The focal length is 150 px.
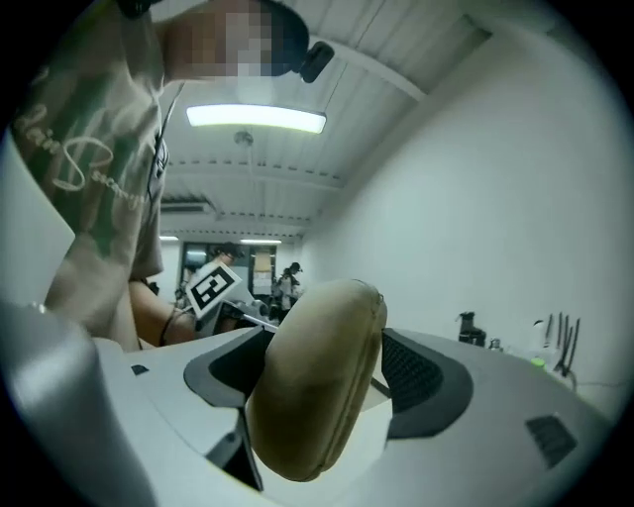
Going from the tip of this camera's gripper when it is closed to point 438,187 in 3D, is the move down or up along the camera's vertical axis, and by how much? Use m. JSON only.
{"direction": "up", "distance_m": 0.574}

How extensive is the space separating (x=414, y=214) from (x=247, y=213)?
11.430 feet

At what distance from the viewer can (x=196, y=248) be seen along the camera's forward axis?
405.2 centimetres

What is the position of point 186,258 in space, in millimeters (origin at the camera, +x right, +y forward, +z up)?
(-4331, 3873, -73)

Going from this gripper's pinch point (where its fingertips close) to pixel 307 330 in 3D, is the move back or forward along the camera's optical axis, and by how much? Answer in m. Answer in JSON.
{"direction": "back", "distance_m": 0.028}

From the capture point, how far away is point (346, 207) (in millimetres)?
2354

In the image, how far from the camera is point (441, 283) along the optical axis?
87.3 cm

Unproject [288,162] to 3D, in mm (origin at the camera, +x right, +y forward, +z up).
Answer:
(-463, 1926, 1356)

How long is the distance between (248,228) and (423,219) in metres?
4.61

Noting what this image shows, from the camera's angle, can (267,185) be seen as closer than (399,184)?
No

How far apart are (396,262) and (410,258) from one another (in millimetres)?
163

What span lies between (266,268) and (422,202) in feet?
14.72

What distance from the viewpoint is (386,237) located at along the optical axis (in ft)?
4.77

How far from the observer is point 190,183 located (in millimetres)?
2027

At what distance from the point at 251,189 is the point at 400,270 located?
2.69 metres

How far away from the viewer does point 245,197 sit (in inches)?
105.84

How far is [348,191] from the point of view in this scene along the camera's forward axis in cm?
231.2

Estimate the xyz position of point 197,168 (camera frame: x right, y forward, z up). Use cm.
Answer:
(-185.7, 167.8, 132.7)

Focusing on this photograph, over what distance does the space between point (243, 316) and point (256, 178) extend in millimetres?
2357

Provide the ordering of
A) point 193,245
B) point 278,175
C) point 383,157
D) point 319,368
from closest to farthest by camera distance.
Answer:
point 319,368, point 383,157, point 278,175, point 193,245

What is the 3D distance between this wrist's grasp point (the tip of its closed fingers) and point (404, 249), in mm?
1357

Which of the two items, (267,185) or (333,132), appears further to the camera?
(267,185)

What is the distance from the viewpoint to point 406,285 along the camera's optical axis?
117.9 cm

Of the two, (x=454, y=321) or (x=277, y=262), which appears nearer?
(x=454, y=321)

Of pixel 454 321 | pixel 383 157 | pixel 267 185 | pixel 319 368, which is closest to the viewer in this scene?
pixel 319 368

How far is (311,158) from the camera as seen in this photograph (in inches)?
73.09

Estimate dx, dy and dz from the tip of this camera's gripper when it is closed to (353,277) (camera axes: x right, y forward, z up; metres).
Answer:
(0.458, 1.937, -0.242)
